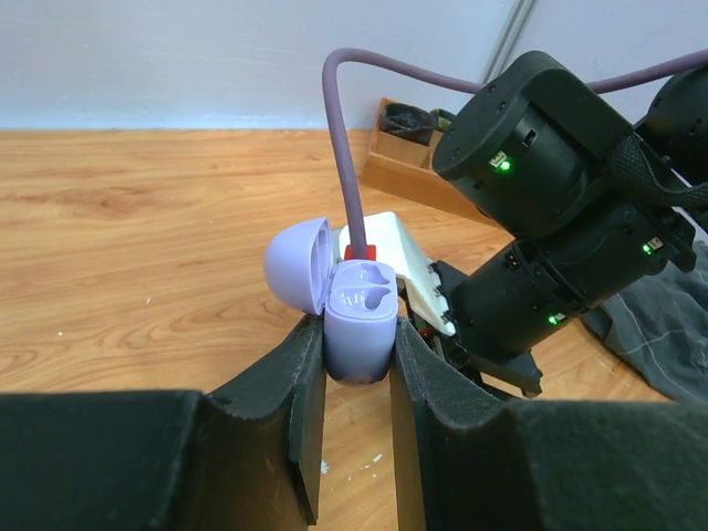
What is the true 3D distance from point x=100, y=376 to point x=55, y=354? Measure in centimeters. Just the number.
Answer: 3.6
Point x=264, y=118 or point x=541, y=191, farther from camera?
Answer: point x=264, y=118
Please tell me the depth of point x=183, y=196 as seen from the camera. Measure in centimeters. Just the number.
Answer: 47.1
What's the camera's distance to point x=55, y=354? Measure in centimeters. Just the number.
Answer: 29.4
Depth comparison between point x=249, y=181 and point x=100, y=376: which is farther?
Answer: point x=249, y=181
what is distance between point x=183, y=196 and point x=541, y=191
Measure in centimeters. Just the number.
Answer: 39.5
